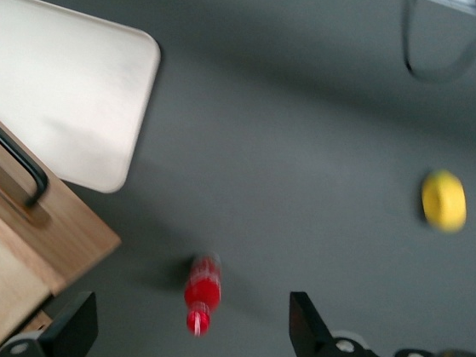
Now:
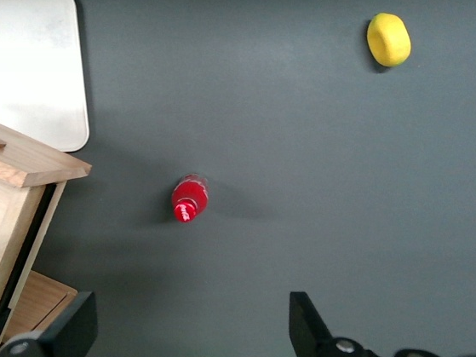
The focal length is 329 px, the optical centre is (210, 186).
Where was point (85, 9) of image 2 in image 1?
[166, 63]
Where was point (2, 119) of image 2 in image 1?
[44, 135]
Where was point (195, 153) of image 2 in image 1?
[219, 235]
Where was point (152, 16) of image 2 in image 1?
[227, 93]
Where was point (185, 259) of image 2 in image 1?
[171, 330]
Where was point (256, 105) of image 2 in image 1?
[295, 211]
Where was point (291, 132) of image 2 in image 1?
[319, 248]
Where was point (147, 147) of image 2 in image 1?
[175, 213]
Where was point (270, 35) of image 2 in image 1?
[332, 151]
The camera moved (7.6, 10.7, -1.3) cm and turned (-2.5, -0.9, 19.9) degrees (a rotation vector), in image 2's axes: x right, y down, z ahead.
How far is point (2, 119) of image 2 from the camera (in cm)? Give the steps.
Match in image 1: (44, 135)
Lens distortion: small
Without the rotation = (44, 135) rotated by (2.5, 0.9, -19.9) degrees = (40, 180)
Disparity in y = 180 - 119 = 61 px
Pixels from centre = 180 - 186 = -6 px
Depth = (focal length * move down - pixels from centre * move ahead) / disparity = (329 * 10.7 - (-6) * (-1.3)) / 61 = (3520.3 - 7.8) / 61 = 3512.5 / 61 = 57.6 cm
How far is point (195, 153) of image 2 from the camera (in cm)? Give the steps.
Match in image 1: (219, 235)
Lens distortion: small
Without the rotation = (219, 235) rotated by (2.5, 0.9, -19.9) degrees = (238, 214)
Disparity in y = 214 - 153 = 61 px
Pixels from centre = 214 - 186 = 28 px
Depth = (focal length * move down - pixels from centre * move ahead) / disparity = (329 * 10.7 - 28 * (-1.3)) / 61 = (3520.3 - (-36.4)) / 61 = 3556.7 / 61 = 58.3 cm
